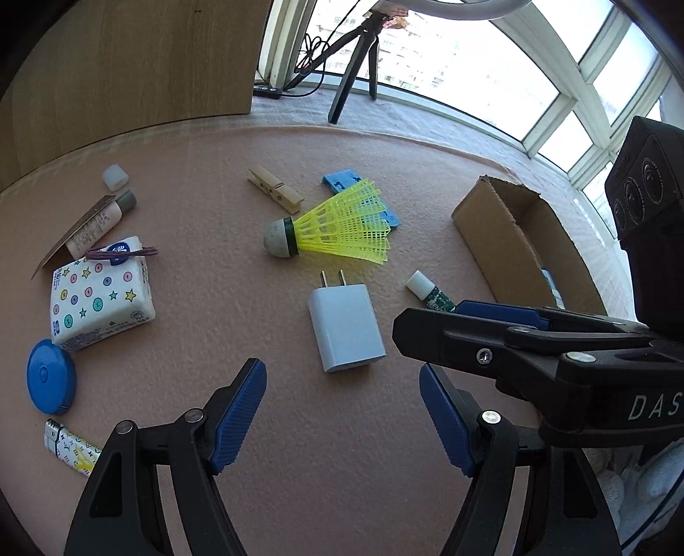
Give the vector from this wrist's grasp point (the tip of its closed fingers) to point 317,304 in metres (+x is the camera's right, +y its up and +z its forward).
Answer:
(-0.014, 0.027, 0.017)

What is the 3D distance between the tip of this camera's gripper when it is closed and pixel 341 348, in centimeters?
0.8

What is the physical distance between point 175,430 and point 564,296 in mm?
413

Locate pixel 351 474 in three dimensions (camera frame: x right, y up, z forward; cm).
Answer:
(0.4, -10.5, 12.4)

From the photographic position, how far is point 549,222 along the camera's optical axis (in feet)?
0.905

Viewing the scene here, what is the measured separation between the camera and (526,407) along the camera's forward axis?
18.1 cm

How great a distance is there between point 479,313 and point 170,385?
0.592 ft

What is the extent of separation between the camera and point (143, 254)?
12.2 cm

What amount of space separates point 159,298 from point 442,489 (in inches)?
8.82

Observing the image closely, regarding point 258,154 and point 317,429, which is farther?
point 258,154

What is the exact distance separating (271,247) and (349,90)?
11.03 inches

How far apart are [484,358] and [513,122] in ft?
3.069

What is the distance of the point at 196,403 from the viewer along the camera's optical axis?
118mm

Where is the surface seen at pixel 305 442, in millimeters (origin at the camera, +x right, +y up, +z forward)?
(-21, -83, 127)

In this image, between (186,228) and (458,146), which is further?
(458,146)

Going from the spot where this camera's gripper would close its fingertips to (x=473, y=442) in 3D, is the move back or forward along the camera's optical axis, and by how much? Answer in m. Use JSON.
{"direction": "back", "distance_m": 0.068}

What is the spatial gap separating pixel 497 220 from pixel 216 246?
0.237 m

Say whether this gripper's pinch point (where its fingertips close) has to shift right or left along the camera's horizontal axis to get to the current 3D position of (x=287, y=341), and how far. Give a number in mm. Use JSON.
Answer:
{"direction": "left", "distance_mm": 33}

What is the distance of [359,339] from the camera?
0.143 meters

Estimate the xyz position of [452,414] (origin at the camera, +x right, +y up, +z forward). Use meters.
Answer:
(0.037, -0.041, 0.076)

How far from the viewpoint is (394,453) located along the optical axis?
13.7 cm

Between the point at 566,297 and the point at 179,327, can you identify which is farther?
the point at 566,297

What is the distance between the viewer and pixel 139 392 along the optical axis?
0.355 ft

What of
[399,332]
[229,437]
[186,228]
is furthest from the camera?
[186,228]

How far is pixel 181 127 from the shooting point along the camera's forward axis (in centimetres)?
22.4

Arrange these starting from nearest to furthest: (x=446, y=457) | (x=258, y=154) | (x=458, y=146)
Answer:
(x=446, y=457) → (x=258, y=154) → (x=458, y=146)

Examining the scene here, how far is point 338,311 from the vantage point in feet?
0.483
